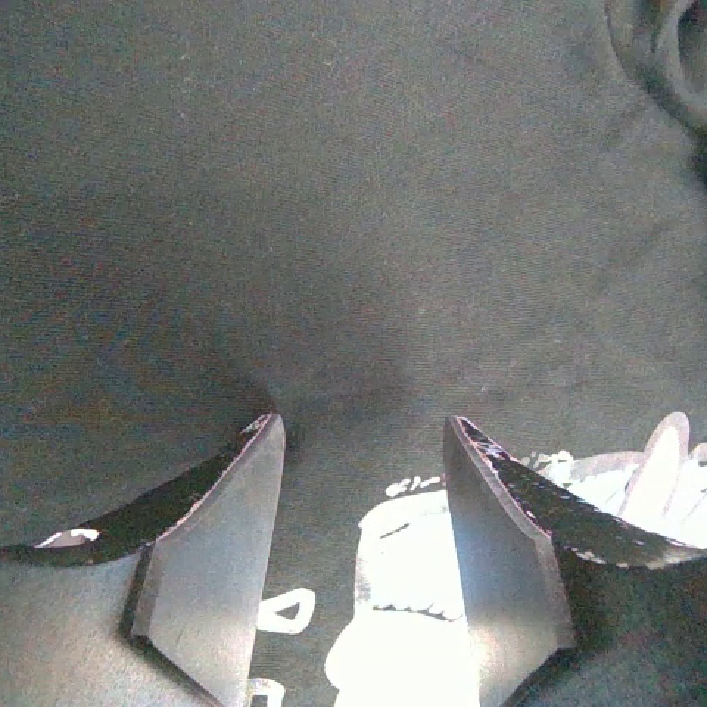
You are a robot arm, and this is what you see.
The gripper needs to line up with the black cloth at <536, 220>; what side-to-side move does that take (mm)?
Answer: right: 50 millimeters
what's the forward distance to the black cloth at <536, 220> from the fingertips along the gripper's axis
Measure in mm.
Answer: 55 millimeters
